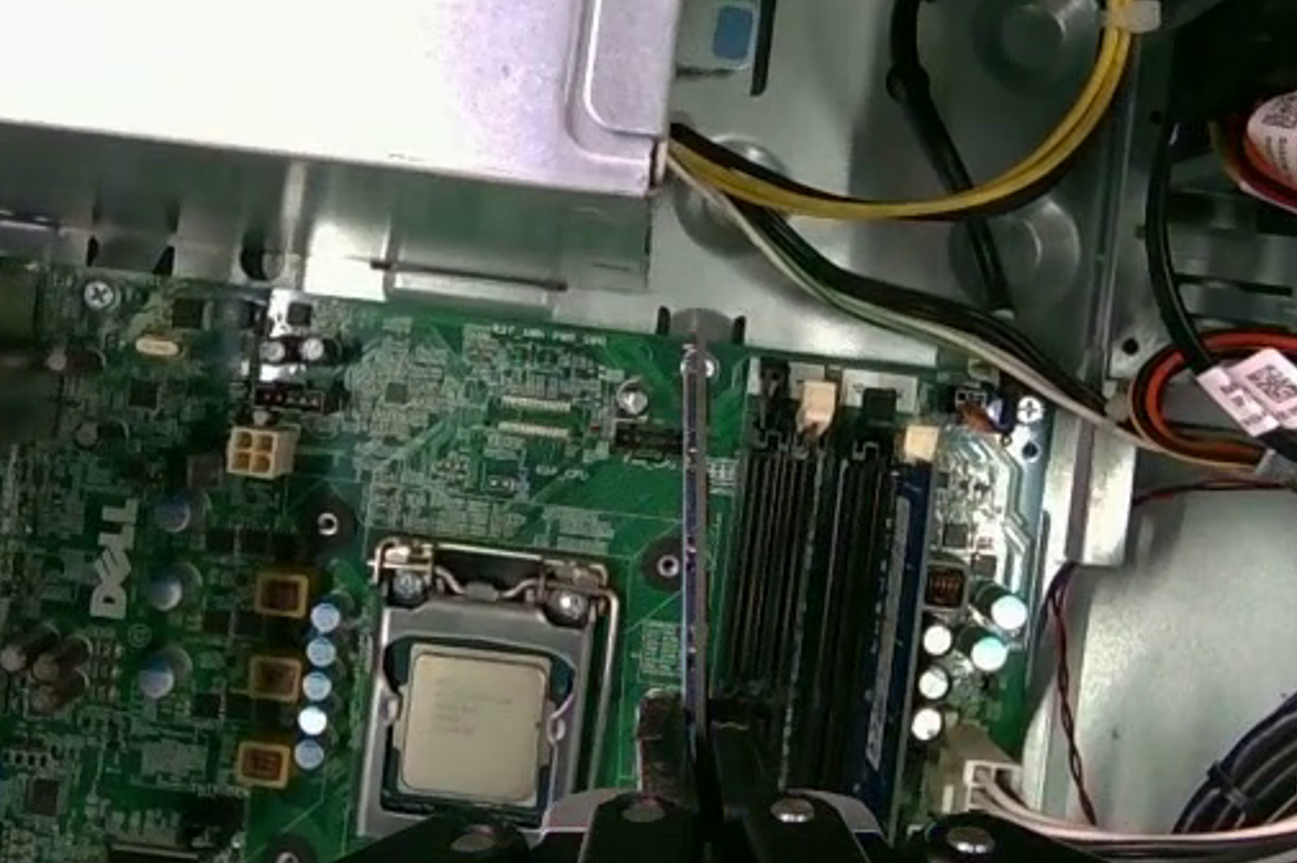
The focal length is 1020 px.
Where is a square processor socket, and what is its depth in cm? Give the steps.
Pixel: (471, 746)
Endpoints: (405, 719), (543, 733)
Span in the image = √((543 − 405)² + (733 − 719)²) = 139 px
True span ≈ 3.0 cm
Distance = focal length × true span ÷ span in the image = 1020 × 3.0 ÷ 139 = 22.0 cm
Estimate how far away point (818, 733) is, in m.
0.218
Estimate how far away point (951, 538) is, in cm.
22.3
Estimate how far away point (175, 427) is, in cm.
22.5
